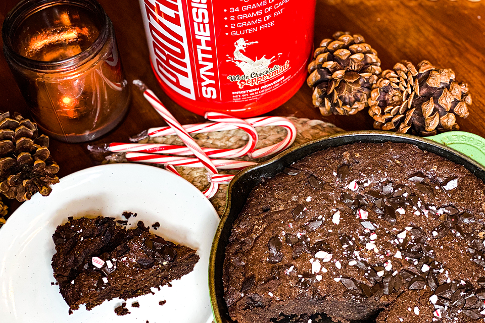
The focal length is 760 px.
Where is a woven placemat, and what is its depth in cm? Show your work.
Location: (235, 143)
Opposite edges: (106, 161), (340, 128)
Size in the image = √((340 − 106)² + (161 − 128)²) = 236 px
Actual size ≈ 21.3 cm
Depth = focal length × actual size / size in the image = 760 × 21.3 / 236 = 68.6 cm
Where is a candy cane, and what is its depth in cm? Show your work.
Location: (232, 126)
Opposite edges: (149, 128), (295, 135)
Size in the image = √((295 − 149)² + (135 − 128)²) = 146 px
Actual size ≈ 13.0 cm
Depth = focal length × actual size / size in the image = 760 × 13.0 / 146 = 67.7 cm
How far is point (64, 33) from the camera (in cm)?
66.2
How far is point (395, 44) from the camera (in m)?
0.729
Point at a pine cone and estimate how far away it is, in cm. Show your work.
Location: (418, 100)
Opposite edges: (369, 100), (471, 100)
Size in the image = 471 − 369 = 102 px
Actual size ≈ 8.6 cm
Depth = focal length × actual size / size in the image = 760 × 8.6 / 102 = 64.1 cm
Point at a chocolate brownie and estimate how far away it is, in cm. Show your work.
Location: (113, 261)
Opposite edges: (52, 261), (197, 261)
Size in the image = 197 − 52 = 145 px
Actual size ≈ 11.5 cm
Depth = focal length × actual size / size in the image = 760 × 11.5 / 145 = 60.3 cm
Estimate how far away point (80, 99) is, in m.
0.645
